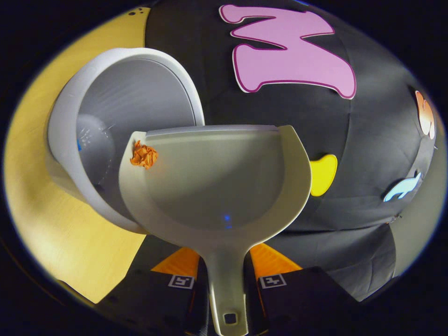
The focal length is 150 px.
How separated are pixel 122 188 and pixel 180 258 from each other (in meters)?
0.088

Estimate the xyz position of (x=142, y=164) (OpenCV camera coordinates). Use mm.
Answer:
(-93, -5, 153)

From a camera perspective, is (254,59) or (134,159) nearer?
(134,159)

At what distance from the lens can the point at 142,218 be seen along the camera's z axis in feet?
0.375

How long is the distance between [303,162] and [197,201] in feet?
0.415

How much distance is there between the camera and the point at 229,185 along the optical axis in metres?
0.161

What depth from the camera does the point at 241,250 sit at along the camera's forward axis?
3.99 inches

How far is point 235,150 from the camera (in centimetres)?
16.7

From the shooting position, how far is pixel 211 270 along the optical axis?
0.279 ft

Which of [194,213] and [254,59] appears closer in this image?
[194,213]

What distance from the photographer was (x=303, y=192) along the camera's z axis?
0.432 ft

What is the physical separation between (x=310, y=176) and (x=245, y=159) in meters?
0.075

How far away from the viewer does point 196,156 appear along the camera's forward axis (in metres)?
0.165

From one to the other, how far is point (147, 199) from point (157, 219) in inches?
1.27

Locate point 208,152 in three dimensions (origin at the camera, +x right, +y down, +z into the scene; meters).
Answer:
(-0.018, -0.019, 0.166)

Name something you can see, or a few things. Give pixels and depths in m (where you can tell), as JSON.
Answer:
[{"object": "dustpan", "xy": [220, 182], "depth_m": 0.162}, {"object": "garbage bin", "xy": [113, 121]}]

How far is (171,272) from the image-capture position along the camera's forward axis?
0.073m
